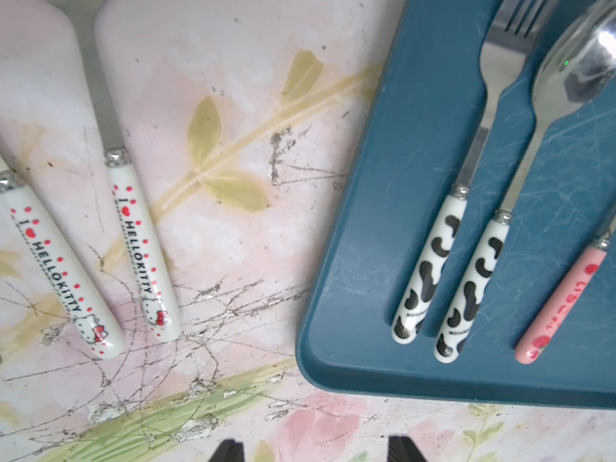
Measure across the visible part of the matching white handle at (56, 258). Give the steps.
Physical size ≈ 7.9 cm
Edge pixels: (14, 188), (115, 356)
Size in the image = sqrt((115 - 14)^2 + (356 - 188)^2) = 196 px
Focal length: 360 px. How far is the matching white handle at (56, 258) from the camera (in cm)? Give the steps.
Distance = focal length * physical size / size in the image = 360 * 7.9 / 196 = 14.5 cm
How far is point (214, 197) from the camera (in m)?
0.160
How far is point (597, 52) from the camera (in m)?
0.144
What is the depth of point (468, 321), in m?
0.199
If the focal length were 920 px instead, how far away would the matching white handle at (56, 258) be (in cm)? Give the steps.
Distance = focal length * physical size / size in the image = 920 * 7.9 / 196 = 37.1 cm
